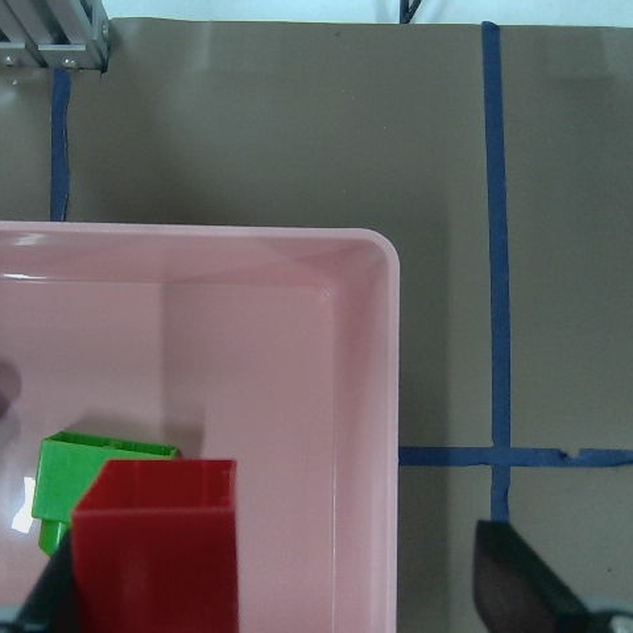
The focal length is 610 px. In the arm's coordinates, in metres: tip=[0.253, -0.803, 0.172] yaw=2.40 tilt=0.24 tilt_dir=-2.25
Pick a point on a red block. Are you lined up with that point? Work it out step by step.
Red block: pixel (156, 549)
Spot straight below the gripper: (268, 465)
Offset right in the picture ≈ -0.026 m
Offset up in the picture ≈ 0.008 m, ignoring height (the point only appears below the landing spot because of the viewpoint)
Picture right, in the arm's axes = (cos(yaw), sin(yaw)) = (cos(2.40), sin(2.40)) = (-0.737, 0.675)
Picture up, in the arm's axes = (-sin(yaw), cos(yaw)) = (-0.675, -0.737)
Move = offset right · picture right + offset up · picture up = -0.026 · (-0.737, 0.675) + 0.008 · (-0.675, -0.737) = (0.014, -0.023) m
Goal = tip + move = (0.253, -0.803) + (0.014, -0.023) = (0.267, -0.826) m
Distance to move = √(0.014² + (-0.023)²) = 0.027 m
Lined up (within 0.02 m)? 0.027 ≥ 0.02, so no
